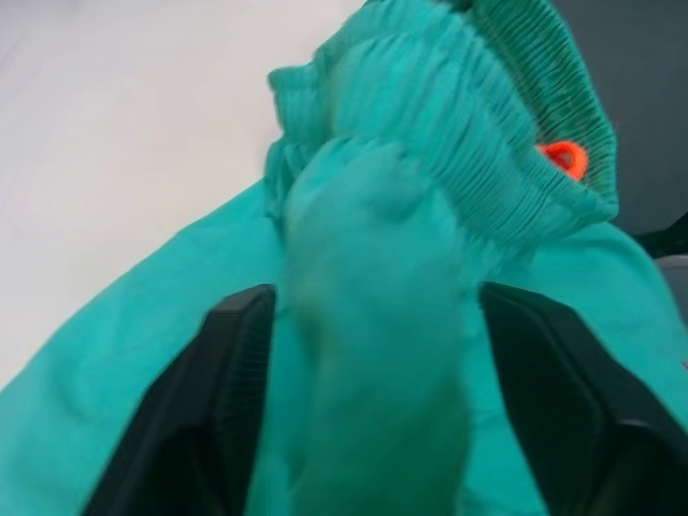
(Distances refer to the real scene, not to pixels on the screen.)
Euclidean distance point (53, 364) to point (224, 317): 10.3 cm
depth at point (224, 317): 7.8 cm
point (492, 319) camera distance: 9.0 cm
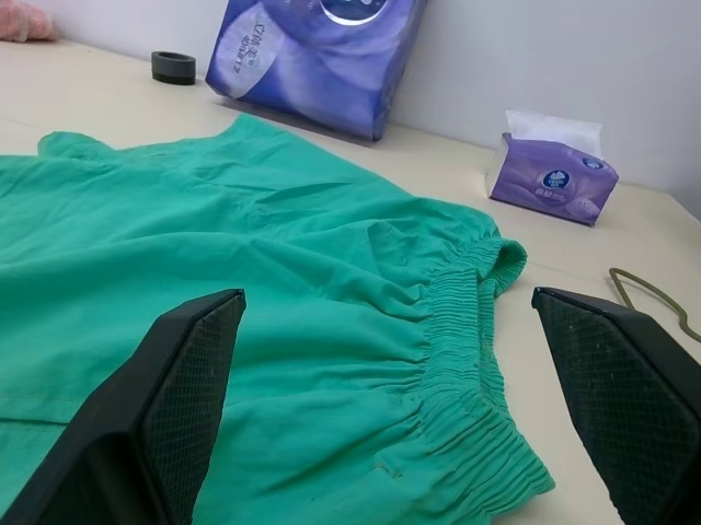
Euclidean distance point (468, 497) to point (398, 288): 11.9 cm
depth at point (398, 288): 24.8 cm
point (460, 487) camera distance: 15.3 cm
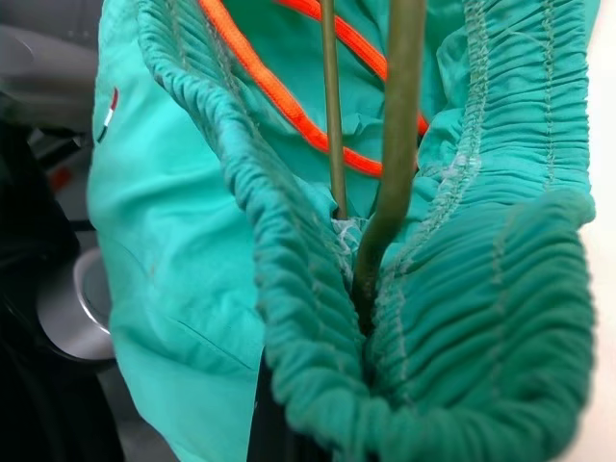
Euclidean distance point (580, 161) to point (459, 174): 3.4 cm
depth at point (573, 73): 10.9 cm
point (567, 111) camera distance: 10.9 cm
